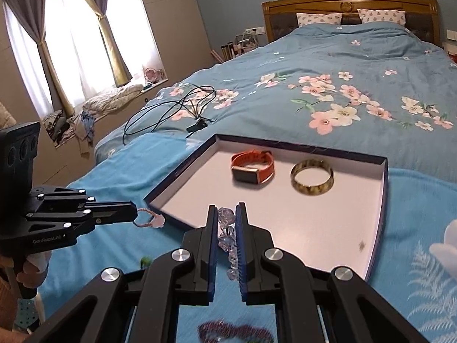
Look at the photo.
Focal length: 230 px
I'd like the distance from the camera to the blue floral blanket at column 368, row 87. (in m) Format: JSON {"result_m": 0.685}
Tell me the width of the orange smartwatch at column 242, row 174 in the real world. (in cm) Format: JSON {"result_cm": 6.2}
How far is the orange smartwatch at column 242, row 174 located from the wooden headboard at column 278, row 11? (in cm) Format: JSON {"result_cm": 227.6}
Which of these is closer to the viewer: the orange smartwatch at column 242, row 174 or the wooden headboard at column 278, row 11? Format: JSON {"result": "orange smartwatch"}
